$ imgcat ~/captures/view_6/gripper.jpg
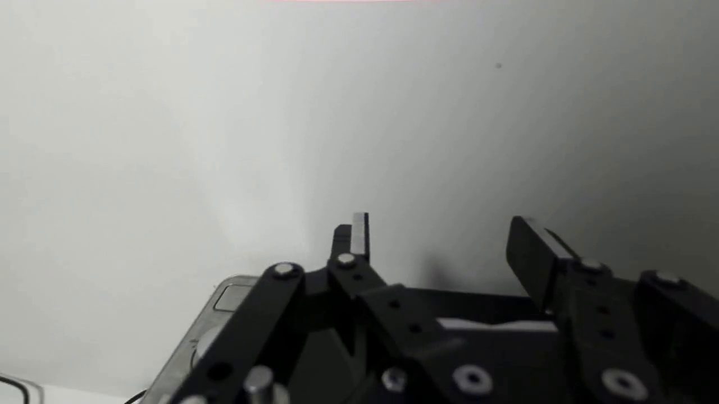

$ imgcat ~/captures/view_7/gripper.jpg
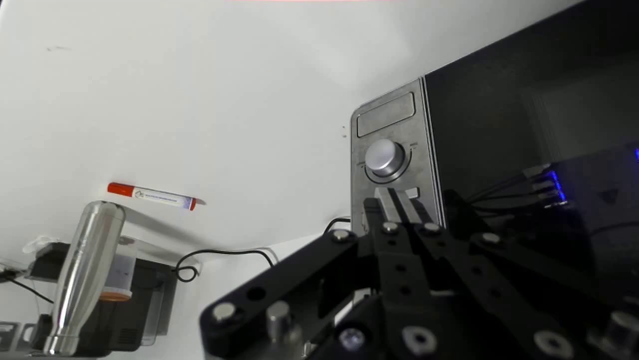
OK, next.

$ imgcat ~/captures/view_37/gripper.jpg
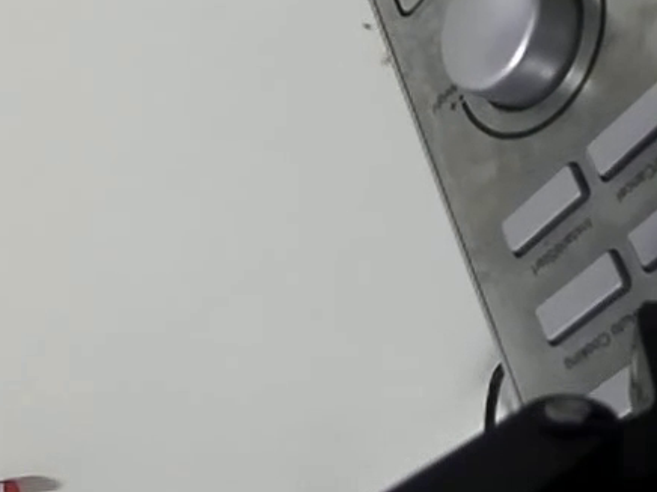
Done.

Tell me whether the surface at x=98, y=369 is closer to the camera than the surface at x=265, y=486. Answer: Yes.
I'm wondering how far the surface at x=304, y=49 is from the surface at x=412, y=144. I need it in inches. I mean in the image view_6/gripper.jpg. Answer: 3.4
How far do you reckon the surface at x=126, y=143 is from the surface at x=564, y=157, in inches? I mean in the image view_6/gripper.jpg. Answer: 12.0
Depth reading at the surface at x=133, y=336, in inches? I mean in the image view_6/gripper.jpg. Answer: 18.5
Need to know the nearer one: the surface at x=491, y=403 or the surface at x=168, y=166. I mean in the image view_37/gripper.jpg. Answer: surface at x=168, y=166
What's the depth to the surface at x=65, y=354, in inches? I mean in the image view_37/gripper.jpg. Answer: 18.0
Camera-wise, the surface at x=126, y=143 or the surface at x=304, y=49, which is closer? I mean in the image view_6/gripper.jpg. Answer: surface at x=304, y=49
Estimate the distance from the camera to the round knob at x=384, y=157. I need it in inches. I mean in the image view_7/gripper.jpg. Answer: 11.1
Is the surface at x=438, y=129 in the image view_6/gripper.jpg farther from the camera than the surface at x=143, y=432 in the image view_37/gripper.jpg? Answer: No.
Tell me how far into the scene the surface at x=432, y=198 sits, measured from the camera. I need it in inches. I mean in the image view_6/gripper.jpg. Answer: 10.3
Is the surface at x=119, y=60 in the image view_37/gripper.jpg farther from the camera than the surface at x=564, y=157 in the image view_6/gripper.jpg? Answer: Yes.
